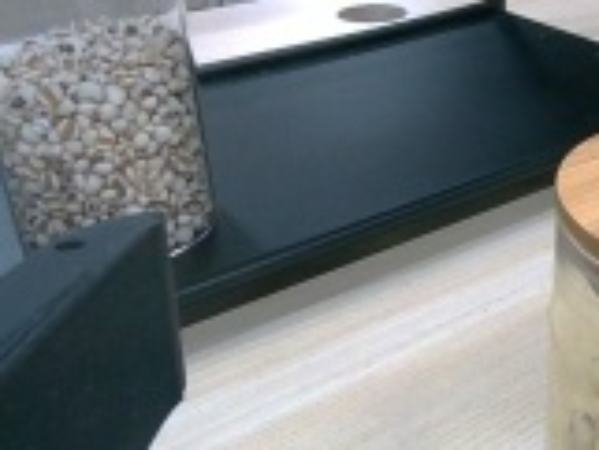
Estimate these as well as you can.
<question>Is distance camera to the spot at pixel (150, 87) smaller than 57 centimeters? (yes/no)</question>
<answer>yes</answer>
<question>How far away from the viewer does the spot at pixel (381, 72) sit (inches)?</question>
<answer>17.7 inches</answer>
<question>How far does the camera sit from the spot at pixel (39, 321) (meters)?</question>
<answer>0.075 meters</answer>
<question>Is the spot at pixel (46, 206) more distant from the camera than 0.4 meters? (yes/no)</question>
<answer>no</answer>
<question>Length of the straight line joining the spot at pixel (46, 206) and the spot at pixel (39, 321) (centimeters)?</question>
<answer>20.3 centimeters</answer>
